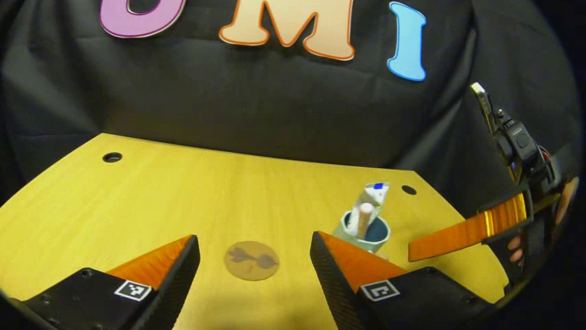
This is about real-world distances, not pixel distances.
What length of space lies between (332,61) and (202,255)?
56.5 cm

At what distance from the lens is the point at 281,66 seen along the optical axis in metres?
0.49

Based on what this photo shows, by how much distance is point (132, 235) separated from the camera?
263mm

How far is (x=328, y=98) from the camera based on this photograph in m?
0.57

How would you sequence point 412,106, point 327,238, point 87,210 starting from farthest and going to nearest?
point 412,106, point 87,210, point 327,238

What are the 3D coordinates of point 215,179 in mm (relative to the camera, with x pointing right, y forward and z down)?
(-177, 482, 39)

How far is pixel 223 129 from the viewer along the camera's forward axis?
22.51 inches

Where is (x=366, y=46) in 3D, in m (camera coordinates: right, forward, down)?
(0.220, 0.498, -0.356)

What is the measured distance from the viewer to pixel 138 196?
1.128ft

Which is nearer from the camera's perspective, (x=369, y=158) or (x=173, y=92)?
(x=173, y=92)

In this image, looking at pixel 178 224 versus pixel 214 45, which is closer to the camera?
pixel 178 224

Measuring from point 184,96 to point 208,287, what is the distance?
0.49 m

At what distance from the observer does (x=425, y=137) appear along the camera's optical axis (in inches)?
28.22

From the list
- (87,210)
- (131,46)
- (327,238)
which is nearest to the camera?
(327,238)

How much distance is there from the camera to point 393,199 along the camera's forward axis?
22.38 inches

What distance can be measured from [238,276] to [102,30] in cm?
70.3

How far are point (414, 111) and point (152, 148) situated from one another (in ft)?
2.73

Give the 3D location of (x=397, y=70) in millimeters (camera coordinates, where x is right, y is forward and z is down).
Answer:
(331, 552, -306)

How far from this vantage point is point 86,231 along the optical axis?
219mm

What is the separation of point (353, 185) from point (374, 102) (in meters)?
0.28

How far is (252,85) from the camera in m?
0.51

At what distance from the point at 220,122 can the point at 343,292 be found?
1.820 ft
